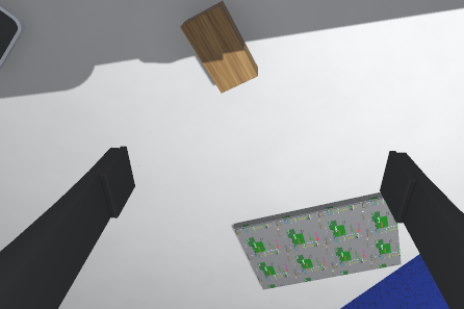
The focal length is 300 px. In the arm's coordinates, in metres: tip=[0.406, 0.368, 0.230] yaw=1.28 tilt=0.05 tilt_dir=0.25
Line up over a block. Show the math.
Block: pixel (221, 47)
Where the gripper would land: (254, 28)
Offset right in the picture ≈ -0.028 m
Offset up in the picture ≈ -0.011 m
Picture right, in the arm's axes = (cos(yaw), sin(yaw)) = (cos(1.28), sin(1.28)) = (0.287, 0.958)
Picture up, in the arm's axes = (-sin(yaw), cos(yaw)) = (-0.958, 0.287)
Move = offset right * picture right + offset up * picture up = -0.028 * (0.287, 0.958) + (-0.011) * (-0.958, 0.287) = (0.003, -0.030) m
New position = tip + move = (0.406, 0.368) + (0.003, -0.030) = (0.409, 0.338) m
Distance to move = sqrt(0.003^2 + (-0.030)^2) = 0.030 m
Lined up before the move (within 0.02 m)? 0.030 >= 0.02, so no
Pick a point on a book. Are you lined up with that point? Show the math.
Book: pixel (320, 241)
Where the gripper would land: (254, 28)
Offset right in the picture ≈ 0.093 m
Offset up in the picture ≈ -0.286 m
Picture right, in the arm's axes = (cos(yaw), sin(yaw)) = (cos(1.28), sin(1.28)) = (0.287, 0.958)
Picture up, in the arm's axes = (-sin(yaw), cos(yaw)) = (-0.958, 0.287)
Move = offset right * picture right + offset up * picture up = 0.093 * (0.287, 0.958) + (-0.286) * (-0.958, 0.287) = (0.301, 0.007) m
New position = tip + move = (0.406, 0.368) + (0.301, 0.007) = (0.707, 0.375) m
Distance to move = sqrt(0.301^2 + 0.007^2) = 0.301 m
Lined up (within 0.02 m)? 0.301 >= 0.02, so no
